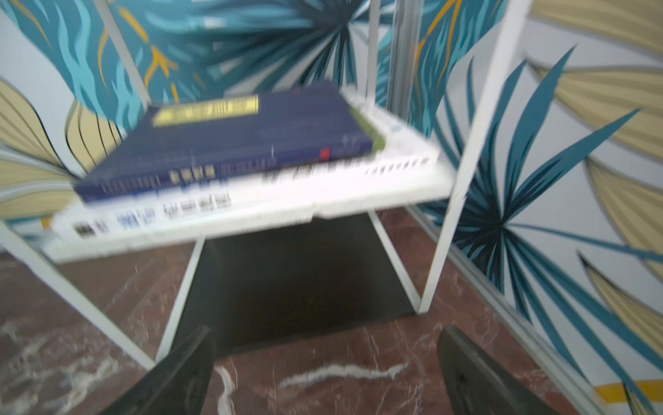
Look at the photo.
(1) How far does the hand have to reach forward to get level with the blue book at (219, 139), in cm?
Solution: 11.2 cm from the fingertips.
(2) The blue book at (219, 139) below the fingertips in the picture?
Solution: No.
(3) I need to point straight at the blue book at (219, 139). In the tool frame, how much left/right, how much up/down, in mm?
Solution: It's 80 mm to the left and 51 mm up.
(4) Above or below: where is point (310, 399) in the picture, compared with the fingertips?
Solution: In the picture, point (310, 399) is below the fingertips.
